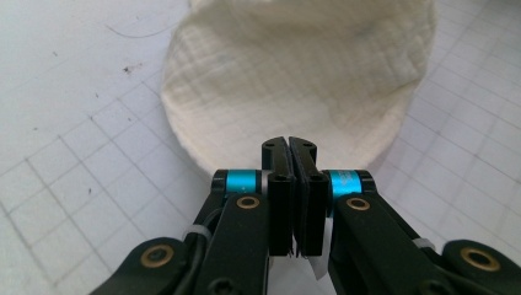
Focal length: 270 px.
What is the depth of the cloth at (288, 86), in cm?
18.2
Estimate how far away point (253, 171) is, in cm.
8.8
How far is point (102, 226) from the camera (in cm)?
13.2
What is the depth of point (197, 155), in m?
0.145
